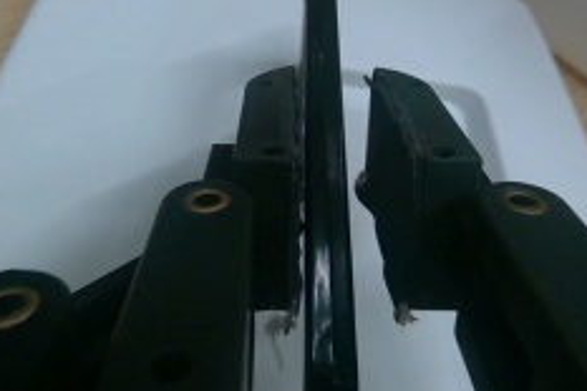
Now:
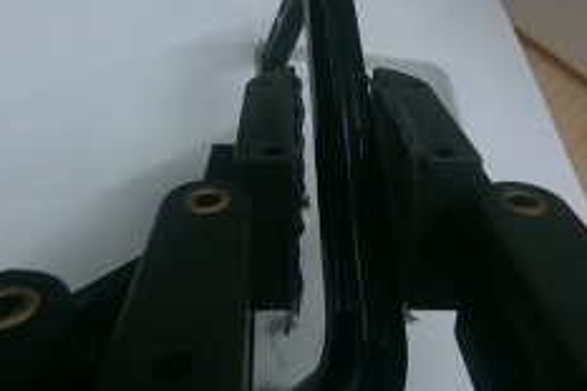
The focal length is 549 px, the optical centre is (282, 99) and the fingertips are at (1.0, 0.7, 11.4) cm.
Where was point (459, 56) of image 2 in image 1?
[497, 82]
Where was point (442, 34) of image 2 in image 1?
[479, 59]
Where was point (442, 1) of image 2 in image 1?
[479, 26]
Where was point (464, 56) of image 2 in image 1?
[502, 82]
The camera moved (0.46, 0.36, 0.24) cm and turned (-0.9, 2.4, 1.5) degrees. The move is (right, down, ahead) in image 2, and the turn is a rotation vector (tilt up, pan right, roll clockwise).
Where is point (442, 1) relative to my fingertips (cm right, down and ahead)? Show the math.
In image 1: (479, 26)
Lens distortion: small, but the point shifts too little to triangulate reliably
Depth ≈ 20.0 cm
Right of the camera = (x - centre x) * depth / focal length = (442 - 282) * 20.0 / 549 = 5.8 cm
Down from the camera = (y - centre y) * depth / focal length = (1 - 99) * 20.0 / 549 = -3.6 cm
From the fingertips = (right, down, depth) - fingertips = (5.8, -3.6, 20.0) - (1.0, 0.7, 11.4) = (4.8, -4.3, 8.6) cm
Is that point where the fingertips would close? no
